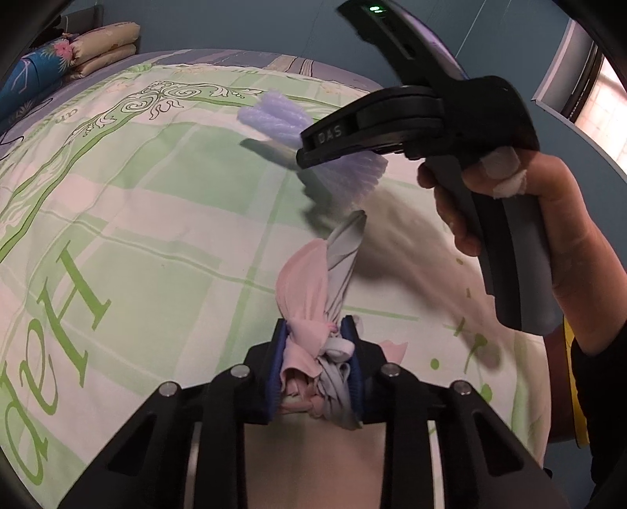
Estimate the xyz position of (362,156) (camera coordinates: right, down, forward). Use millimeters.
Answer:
(38, -85, 169)

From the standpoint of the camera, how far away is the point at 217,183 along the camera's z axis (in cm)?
18.3

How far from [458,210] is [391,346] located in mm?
88

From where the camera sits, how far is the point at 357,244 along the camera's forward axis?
135 millimetres

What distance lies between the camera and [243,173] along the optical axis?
7.77 inches

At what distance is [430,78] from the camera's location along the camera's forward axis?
6.6 cm

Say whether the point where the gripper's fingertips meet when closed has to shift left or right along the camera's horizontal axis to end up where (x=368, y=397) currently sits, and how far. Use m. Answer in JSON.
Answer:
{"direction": "right", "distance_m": 0.019}

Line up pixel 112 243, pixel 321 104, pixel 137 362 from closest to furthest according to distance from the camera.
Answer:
pixel 137 362 → pixel 112 243 → pixel 321 104

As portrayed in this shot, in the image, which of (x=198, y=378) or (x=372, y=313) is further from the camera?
(x=372, y=313)

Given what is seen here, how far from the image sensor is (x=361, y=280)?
161mm

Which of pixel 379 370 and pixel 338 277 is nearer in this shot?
pixel 379 370

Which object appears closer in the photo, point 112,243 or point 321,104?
point 112,243

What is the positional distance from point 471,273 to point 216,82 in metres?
0.513

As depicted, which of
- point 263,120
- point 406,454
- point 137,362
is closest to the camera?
point 406,454

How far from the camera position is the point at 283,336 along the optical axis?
106mm

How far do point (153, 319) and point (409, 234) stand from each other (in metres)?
0.207

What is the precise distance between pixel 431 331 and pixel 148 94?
52.4 cm

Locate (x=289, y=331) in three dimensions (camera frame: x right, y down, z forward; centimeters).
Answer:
(-1.2, 3.1, 11.4)

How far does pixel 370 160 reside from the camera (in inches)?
6.69

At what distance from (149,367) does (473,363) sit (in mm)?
205

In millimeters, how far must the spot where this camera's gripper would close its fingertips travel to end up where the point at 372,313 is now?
41

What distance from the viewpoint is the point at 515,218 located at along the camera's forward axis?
85 mm

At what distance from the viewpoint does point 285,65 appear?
0.757 m

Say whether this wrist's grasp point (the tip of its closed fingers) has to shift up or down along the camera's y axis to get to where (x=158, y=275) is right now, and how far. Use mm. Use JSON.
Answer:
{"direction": "up", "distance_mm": 29}

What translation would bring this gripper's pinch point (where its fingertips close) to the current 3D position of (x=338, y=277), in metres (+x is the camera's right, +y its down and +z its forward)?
(0.014, -0.029, 0.000)

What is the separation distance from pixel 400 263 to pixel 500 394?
0.140 m

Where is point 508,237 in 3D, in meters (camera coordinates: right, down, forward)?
(0.098, -0.014, 0.091)
